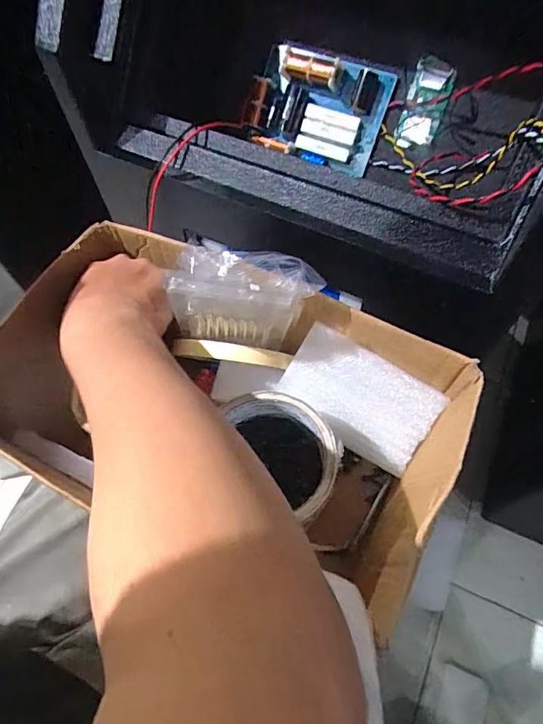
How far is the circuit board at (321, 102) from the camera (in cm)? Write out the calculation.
Edges: (253, 80), (381, 124)
True size ≈ 15.4 cm
Apparent size = √((381 - 253)² + (124 - 80)²) = 135 px
Focal length ≈ 460 px
Distance from the camera = focal length × true size / apparent size = 460 × 15.4 / 135 = 52.5 cm
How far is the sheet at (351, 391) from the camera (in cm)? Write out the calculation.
Edges: (292, 359), (425, 438)
True size ≈ 11.4 cm
Apparent size = √((425 - 292)² + (438 - 359)²) = 155 px
Distance from the camera = focal length × true size / apparent size = 460 × 11.4 / 155 = 33.8 cm
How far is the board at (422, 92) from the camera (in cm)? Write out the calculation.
Edges: (437, 58), (406, 149)
True size ≈ 10.3 cm
Apparent size = √((437 - 406)² + (149 - 58)²) = 96 px
Distance from the camera = focal length × true size / apparent size = 460 × 10.3 / 96 = 49.4 cm
